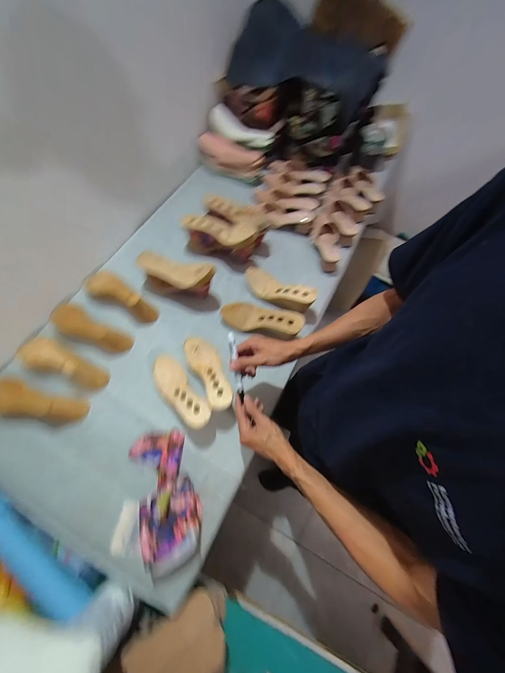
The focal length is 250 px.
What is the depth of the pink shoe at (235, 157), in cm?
94.3
